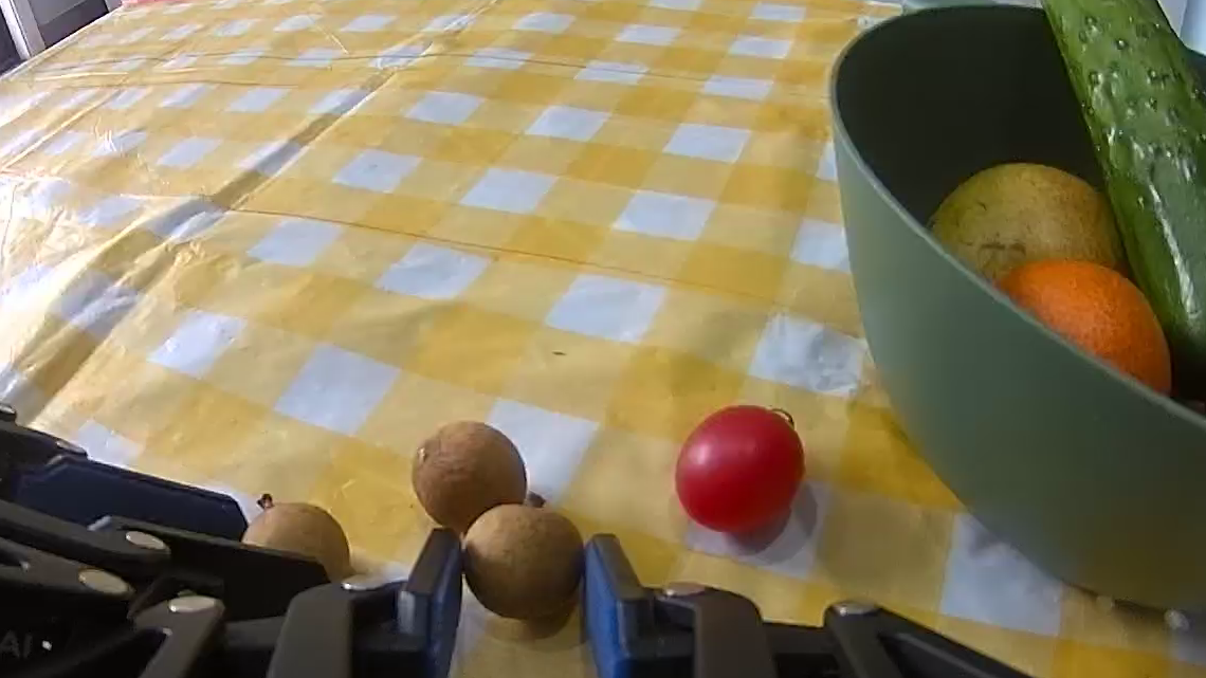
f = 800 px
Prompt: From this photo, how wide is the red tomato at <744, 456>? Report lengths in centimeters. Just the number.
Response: 3

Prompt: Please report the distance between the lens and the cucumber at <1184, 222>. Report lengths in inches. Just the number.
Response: 5

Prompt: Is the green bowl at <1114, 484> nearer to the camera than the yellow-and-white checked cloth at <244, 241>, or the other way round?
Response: green bowl

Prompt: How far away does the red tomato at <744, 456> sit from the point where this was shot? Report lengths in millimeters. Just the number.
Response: 167

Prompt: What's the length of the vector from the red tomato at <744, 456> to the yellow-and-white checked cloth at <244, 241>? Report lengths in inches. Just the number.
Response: 8

